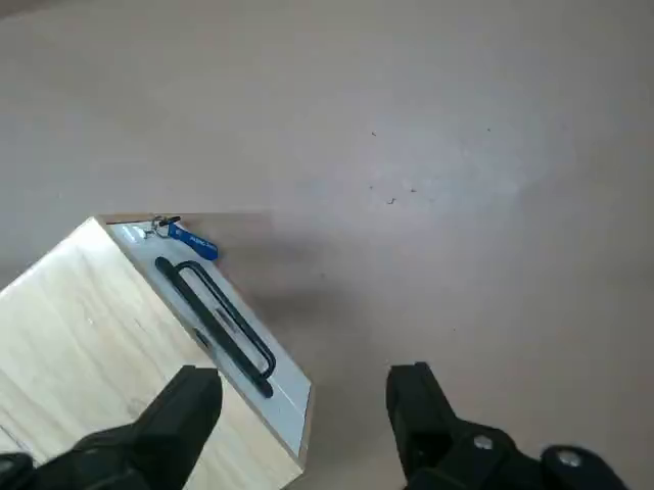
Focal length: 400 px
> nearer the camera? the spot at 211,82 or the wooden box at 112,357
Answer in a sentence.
That would be the wooden box at 112,357.
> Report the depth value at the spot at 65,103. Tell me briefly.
Roughly 59.3 cm.
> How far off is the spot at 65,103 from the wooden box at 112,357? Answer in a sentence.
It comes to 42.2 cm.
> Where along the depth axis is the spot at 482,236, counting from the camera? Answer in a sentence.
The depth is 59.3 cm.
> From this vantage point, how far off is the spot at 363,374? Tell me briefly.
62.0 cm.
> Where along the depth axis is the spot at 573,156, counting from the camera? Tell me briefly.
Around 57.7 cm.
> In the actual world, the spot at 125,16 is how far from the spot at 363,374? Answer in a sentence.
That's roughly 64.8 cm.
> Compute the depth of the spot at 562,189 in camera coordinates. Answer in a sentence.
I'd estimate 58.3 cm.
